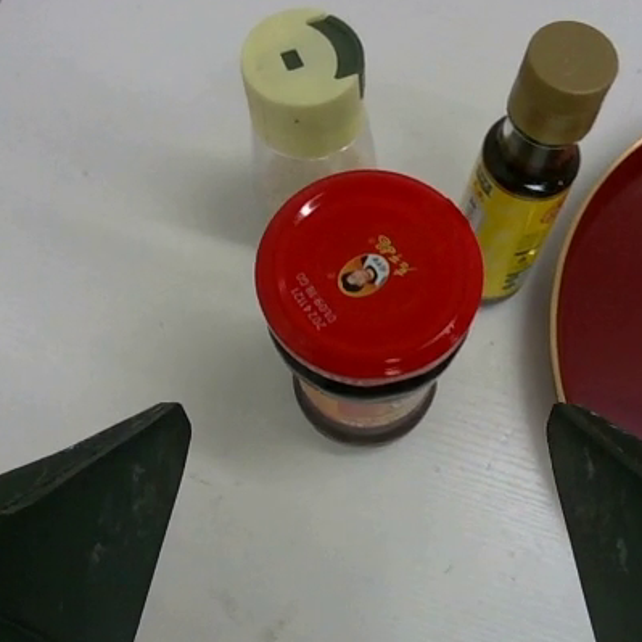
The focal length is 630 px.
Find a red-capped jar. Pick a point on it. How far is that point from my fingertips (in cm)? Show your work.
Where the fingertips would meet: at (365, 418), depth: about 14.9 cm
Red-capped jar: at (370, 266), depth: about 18.0 cm
Forward = object depth - fingertip depth = 18.0 - 14.9 = 3.1 cm
Right of the fingertips: about 0.1 cm
Down from the fingertips: about -4.0 cm
Straight-line distance = sqrt(forward^2 + right^2 + down^2) = sqrt(3.1^2 + 0.1^2 + (-4.0)^2) = 5.1 cm
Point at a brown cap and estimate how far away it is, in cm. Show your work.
Pixel: (570, 61)
Edge pixels: (521, 64), (601, 102)
Span in pixels = sqrt((601 - 521)^2 + (102 - 64)^2) = 89 px
Physical span: about 2.7 cm
Distance = focal length * physical span / span in pixels = 630 * 2.7 / 89 = 19.1 cm
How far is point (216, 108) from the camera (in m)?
0.35
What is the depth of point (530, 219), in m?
0.24
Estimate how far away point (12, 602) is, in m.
0.08
